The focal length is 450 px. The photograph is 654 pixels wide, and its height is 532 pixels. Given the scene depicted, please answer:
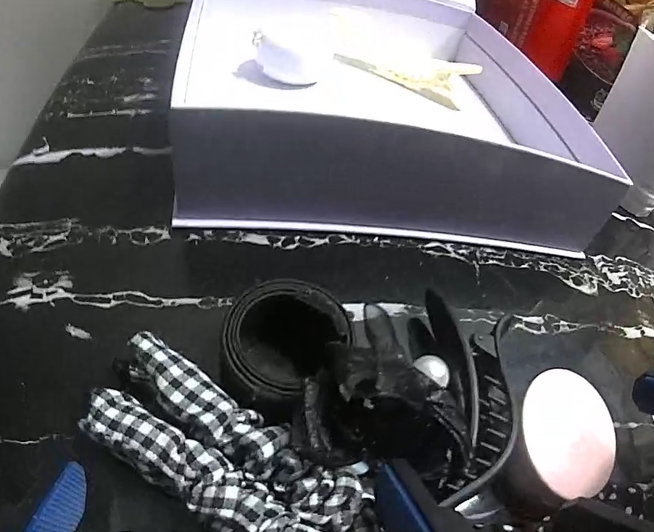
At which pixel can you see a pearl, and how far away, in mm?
(432,370), 121 mm

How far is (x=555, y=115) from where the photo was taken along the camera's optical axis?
249 mm

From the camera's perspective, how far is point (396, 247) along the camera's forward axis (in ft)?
0.657

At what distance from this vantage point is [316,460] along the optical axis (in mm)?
105

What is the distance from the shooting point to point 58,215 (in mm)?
175

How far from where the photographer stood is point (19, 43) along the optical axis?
0.463 meters

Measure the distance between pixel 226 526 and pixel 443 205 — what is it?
15.5 cm

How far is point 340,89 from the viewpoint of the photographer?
278 millimetres

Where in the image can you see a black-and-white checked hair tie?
[216,453]

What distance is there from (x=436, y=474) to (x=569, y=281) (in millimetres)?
150

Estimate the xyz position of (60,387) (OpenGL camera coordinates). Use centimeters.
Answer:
(-8.9, -4.0, -12.7)

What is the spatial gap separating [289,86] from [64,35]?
436 mm

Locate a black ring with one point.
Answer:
[283,345]

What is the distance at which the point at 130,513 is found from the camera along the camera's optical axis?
0.355 feet

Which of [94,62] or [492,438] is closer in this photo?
[492,438]

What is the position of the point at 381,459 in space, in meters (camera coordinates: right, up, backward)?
(0.017, -0.053, -0.116)

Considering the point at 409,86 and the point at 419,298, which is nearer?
the point at 419,298

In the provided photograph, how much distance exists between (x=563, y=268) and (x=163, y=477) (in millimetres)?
221

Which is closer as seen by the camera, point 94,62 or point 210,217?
point 210,217

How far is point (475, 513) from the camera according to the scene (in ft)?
0.432
